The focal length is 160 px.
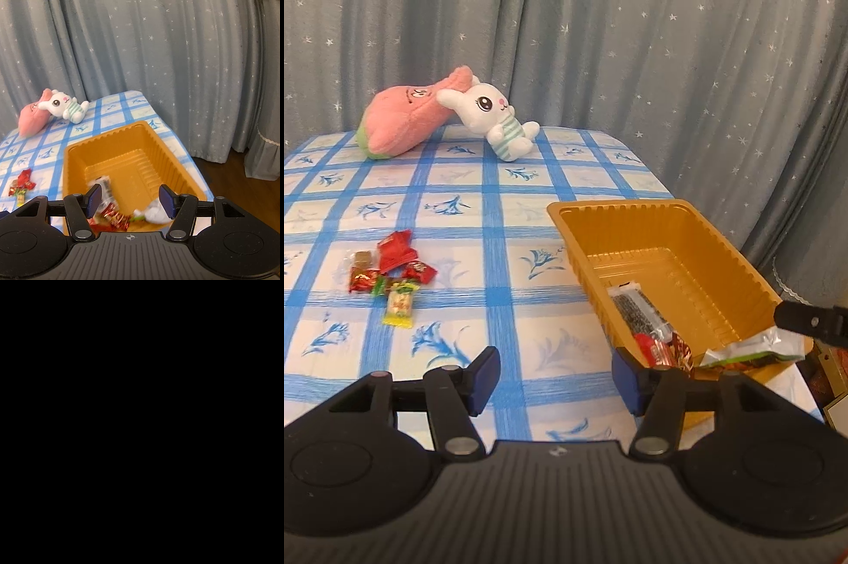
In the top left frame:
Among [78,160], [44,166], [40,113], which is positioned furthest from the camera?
[40,113]

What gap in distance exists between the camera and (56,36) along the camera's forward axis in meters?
0.572

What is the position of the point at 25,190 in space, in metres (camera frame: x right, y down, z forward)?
(-0.302, 0.131, 0.335)

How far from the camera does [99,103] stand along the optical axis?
0.720 metres

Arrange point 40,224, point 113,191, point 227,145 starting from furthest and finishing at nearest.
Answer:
point 227,145, point 113,191, point 40,224

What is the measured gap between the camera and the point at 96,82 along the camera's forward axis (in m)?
0.756

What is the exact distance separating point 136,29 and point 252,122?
1089 mm

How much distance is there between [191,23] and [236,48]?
0.299 m

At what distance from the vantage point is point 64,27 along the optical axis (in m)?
0.568

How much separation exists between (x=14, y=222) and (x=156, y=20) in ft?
2.845

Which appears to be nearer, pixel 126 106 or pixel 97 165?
pixel 97 165

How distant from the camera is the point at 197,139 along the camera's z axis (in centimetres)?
119.2

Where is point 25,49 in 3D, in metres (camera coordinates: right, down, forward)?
(-0.597, -0.501, 0.597)

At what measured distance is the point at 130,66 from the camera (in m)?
0.784

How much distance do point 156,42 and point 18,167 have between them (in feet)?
2.669

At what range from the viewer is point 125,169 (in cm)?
36.4

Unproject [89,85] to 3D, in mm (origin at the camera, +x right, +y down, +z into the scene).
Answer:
(-256, -285, 765)

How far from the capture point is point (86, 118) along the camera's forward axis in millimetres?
613

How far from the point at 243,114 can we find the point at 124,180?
3.760 feet

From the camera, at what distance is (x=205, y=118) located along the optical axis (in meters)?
1.078

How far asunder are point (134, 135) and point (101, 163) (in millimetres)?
107

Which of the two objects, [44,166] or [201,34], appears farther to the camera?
[201,34]

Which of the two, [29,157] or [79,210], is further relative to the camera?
[29,157]
